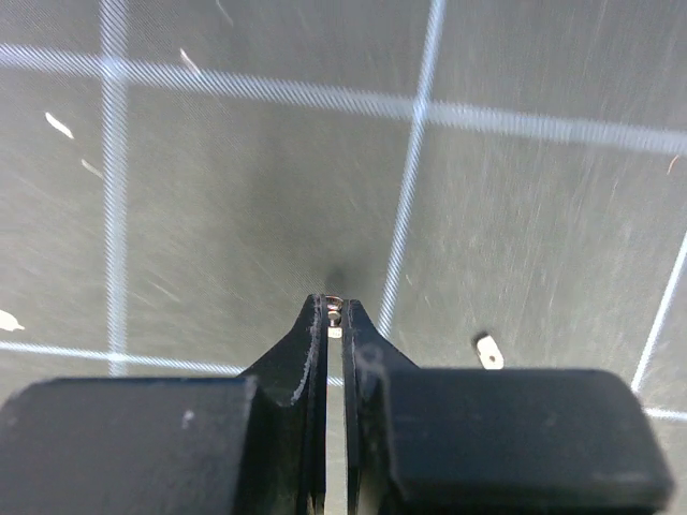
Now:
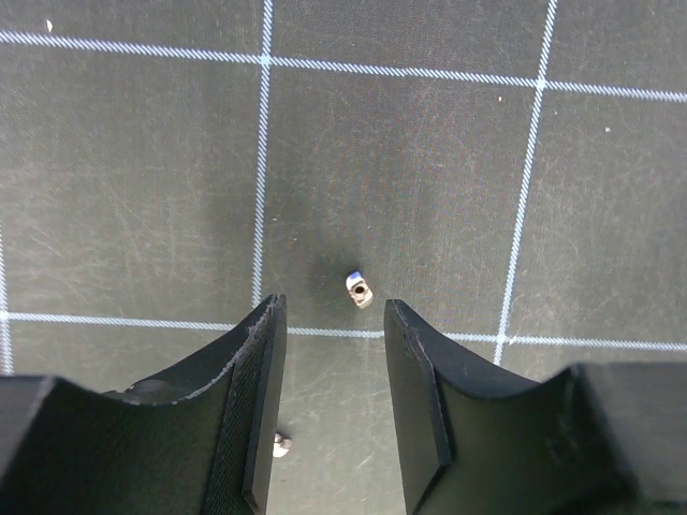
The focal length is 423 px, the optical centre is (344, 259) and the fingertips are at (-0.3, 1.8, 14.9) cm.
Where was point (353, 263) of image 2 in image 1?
[485, 331]
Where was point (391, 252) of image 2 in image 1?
[526, 321]
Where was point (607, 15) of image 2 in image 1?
out of view
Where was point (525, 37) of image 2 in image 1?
out of view
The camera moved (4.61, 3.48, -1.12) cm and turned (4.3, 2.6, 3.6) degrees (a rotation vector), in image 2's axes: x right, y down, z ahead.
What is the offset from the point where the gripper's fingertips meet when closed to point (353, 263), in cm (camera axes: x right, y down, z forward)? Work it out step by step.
In image 1: (485, 331)
Lens distortion: small
With the camera's turn undone = (485, 331) rotated by (-4.3, -2.6, -3.6) degrees = (471, 354)
Disparity in x = 471 − 353 = 118 px
Pixels from centre = 471 − 344 = 127 px
Depth = (focal length × move right − pixels from centre × move ahead) / disparity = (423 × 4.61 − 127 × (-1.12)) / 118 = (1950.03 − (-142.24)) / 118 = 2092.27 / 118 = 17.7 cm
Right of the camera = (x − centre x) × depth / focal length = (353 − 344) × 17.7 / 423 = 0.4 cm
Down from the camera = (y − centre y) × depth / focal length = (263 − 259) × 17.7 / 423 = 0.2 cm
From the fingertips = (right, down, depth) − fingertips = (0.4, 0.2, 17.7) − (-0.3, 1.8, 14.9) = (0.7, -1.6, 2.8) cm
Between the fingers? no
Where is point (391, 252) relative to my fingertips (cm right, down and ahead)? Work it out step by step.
In image 1: (526, 321)
Lens distortion: small
With the camera's turn undone = (526, 321) rotated by (-4.3, -2.6, -3.6) degrees = (510, 341)
Disparity in x = 510 − 391 = 119 px
Pixels from centre = 510 − 344 = 166 px
Depth = (focal length × move right − pixels from centre × move ahead) / disparity = (423 × 4.61 − 166 × (-1.12)) / 119 = (1950.03 − (-185.92)) / 119 = 2135.95 / 119 = 17.9 cm
Right of the camera = (x − centre x) × depth / focal length = (391 − 344) × 17.9 / 423 = 2.0 cm
Down from the camera = (y − centre y) × depth / focal length = (252 − 259) × 17.9 / 423 = -0.3 cm
From the fingertips = (right, down, depth) − fingertips = (2.0, -0.3, 17.9) − (-0.3, 1.8, 14.9) = (2.3, -2.1, 3.0) cm
Between the fingers? no
